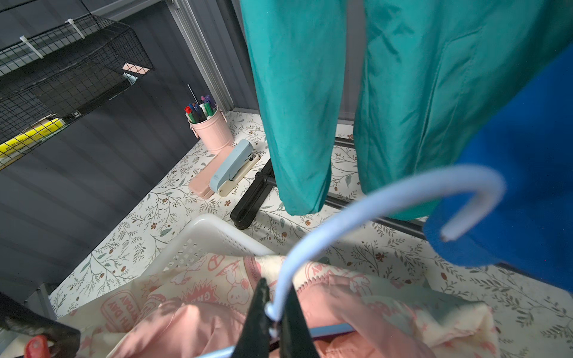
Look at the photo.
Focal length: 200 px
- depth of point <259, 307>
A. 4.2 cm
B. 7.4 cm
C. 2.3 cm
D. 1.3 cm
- B
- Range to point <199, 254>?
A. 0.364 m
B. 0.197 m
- A
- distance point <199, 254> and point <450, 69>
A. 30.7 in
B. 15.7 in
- B
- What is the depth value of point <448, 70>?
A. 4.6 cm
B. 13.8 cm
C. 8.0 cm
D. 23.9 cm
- B
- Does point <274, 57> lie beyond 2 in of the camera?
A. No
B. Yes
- B
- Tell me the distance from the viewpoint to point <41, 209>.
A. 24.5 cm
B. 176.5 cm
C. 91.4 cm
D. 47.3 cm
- D
